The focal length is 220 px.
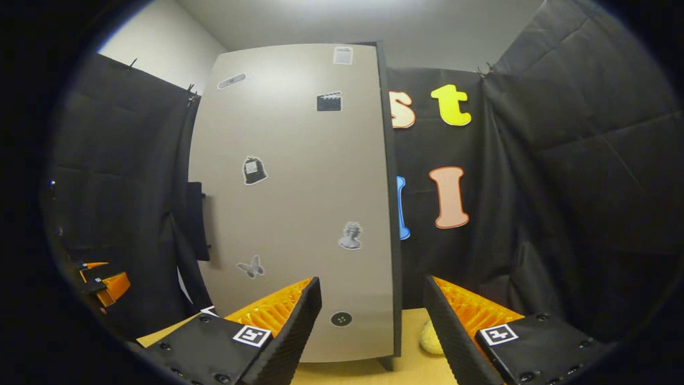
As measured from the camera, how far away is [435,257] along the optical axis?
0.83 meters

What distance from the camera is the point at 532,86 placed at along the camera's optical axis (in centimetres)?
47.7

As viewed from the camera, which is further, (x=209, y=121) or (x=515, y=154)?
(x=515, y=154)

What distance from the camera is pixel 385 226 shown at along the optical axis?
0.35 meters

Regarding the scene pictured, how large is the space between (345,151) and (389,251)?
202 millimetres

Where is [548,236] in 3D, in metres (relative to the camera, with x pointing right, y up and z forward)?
(0.758, -0.196, 0.512)

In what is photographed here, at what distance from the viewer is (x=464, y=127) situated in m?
0.88

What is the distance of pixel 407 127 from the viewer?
91.2cm

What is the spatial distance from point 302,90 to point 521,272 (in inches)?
42.55

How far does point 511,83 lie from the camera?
24.11 inches

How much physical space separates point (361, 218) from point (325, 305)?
7.33 inches

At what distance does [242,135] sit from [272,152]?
0.07 metres

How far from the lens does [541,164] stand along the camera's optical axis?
1.733 ft

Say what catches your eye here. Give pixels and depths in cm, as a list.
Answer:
- clapperboard [328, 102]: 34.3 cm
- bag [254, 170]: 32.3 cm
- bust [350, 235]: 34.0 cm
- butterfly [250, 267]: 31.4 cm

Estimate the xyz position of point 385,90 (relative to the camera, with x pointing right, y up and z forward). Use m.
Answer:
(0.076, 0.218, 0.359)

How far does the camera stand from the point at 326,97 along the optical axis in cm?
34.3

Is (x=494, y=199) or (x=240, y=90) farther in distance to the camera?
(x=494, y=199)

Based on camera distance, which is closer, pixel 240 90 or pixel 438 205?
pixel 240 90
